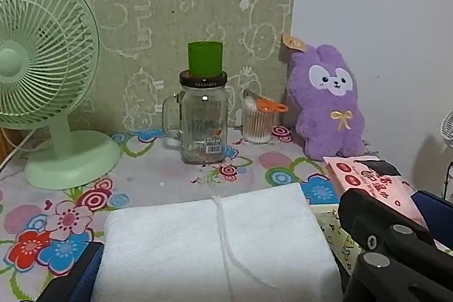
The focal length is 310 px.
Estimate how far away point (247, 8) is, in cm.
51.1
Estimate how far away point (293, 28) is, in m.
0.54
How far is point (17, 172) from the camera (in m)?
0.47
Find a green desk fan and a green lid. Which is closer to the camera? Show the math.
Green desk fan: at (21, 43), depth ≈ 28.4 cm
Green lid: at (203, 54), depth ≈ 42.1 cm
Depths: 28.4 < 42.1
Answer: green desk fan
